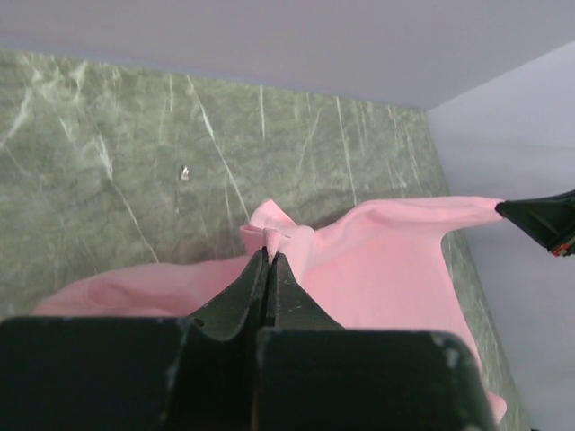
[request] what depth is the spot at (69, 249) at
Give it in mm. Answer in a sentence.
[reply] The distance from the camera to the spot at (69, 249) is 212 mm.
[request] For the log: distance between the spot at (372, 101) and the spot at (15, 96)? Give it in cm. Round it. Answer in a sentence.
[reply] Taking depth into account, the spot at (372, 101) and the spot at (15, 96) are 48 cm apart.
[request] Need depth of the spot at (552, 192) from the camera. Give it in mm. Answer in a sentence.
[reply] The distance between the lens and the spot at (552, 192) is 635 mm.
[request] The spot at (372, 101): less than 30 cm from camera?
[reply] no
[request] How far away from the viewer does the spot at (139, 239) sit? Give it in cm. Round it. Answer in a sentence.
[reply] From the viewpoint of this photo, the spot at (139, 239) is 24 cm away.
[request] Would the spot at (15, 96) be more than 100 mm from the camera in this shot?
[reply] yes
